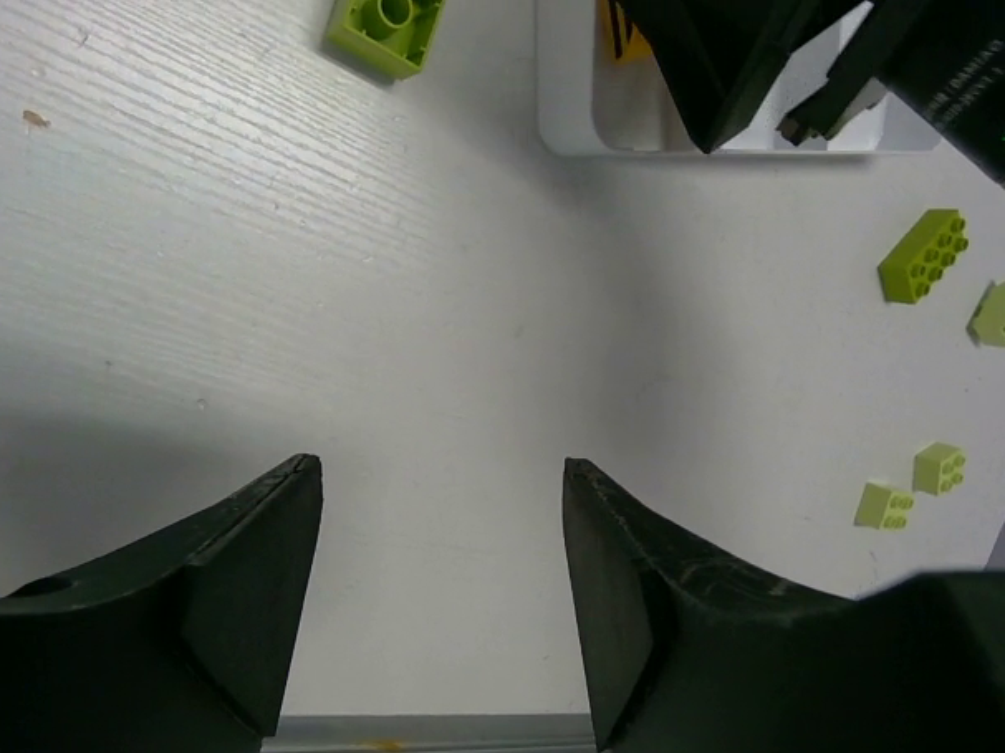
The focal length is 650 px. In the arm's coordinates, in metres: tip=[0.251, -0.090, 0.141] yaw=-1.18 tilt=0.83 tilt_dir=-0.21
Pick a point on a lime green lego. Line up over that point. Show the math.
Lime green lego: at (932, 244)
Where the gripper would land: (280, 376)
Offset right in the image ≈ 0.429 m
Offset up in the image ≈ 0.051 m
Image right, in the arm's axes = (cos(yaw), sin(yaw)) = (cos(-1.18), sin(-1.18)) = (0.381, -0.925)
Image up, in the arm's axes = (-sin(yaw), cos(yaw)) = (0.925, 0.381)
Move = offset right × image right + offset up × image up = 0.429 × (0.381, -0.925) + 0.051 × (0.925, 0.381) = (0.211, -0.377) m
Target = tip + move = (0.251, -0.090) + (0.211, -0.377) = (0.462, -0.467) m
Distance to move = √(0.211² + (-0.377)²) = 0.432 m
Lined up already (within 0.02 m)? 0.432 ≥ 0.02, so no
